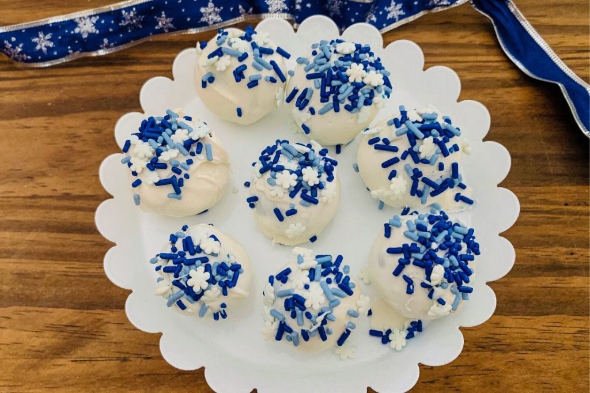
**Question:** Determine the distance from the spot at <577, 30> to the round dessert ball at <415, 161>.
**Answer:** The segment joining the spot at <577, 30> and the round dessert ball at <415, 161> has a length of 0.108 m.

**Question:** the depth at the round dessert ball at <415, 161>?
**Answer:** The distance from the camera to the round dessert ball at <415, 161> is 0.295 m.

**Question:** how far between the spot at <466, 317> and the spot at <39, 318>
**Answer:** The distance of the spot at <466, 317> from the spot at <39, 318> is about 0.166 m.

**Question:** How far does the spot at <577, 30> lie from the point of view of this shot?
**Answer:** The spot at <577, 30> appears at a camera distance of 0.344 m.

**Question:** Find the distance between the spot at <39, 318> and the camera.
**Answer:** The z-distance from the camera to the spot at <39, 318> is 0.316 m.

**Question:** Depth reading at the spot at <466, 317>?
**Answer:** The estimated depth of the spot at <466, 317> from the camera is 0.296 m.

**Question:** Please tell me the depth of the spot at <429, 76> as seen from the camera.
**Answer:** In this image, the depth of the spot at <429, 76> is roughly 0.316 m.

